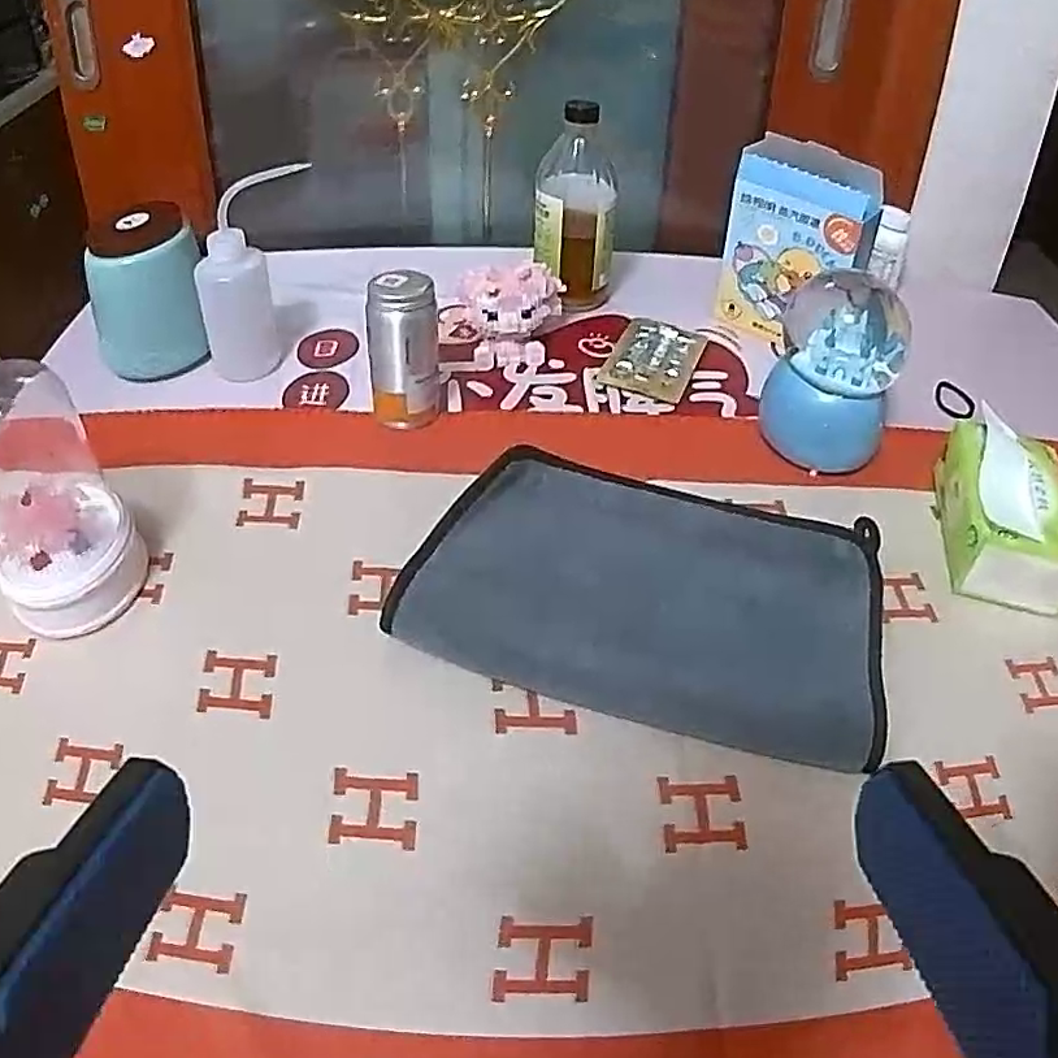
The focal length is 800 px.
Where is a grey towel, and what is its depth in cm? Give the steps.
Position in the image: (649, 616)
Endpoints: (413, 555), (882, 652)
Size in pixels = sqrt((882 - 413)**2 + (652 - 555)**2) = 479 px
Physical size ~ 30.0 cm
Depth = focal length * physical size / size in pixels = 800 * 30.0 / 479 = 50.1 cm
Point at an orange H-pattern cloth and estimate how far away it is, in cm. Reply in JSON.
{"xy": [520, 832], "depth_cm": 39.3}
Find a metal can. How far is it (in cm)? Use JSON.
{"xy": [404, 348], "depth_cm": 56.2}
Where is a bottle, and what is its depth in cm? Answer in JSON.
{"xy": [577, 207], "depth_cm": 65.8}
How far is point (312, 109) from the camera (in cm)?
75.3
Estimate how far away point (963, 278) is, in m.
0.849
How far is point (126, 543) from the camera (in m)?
0.472
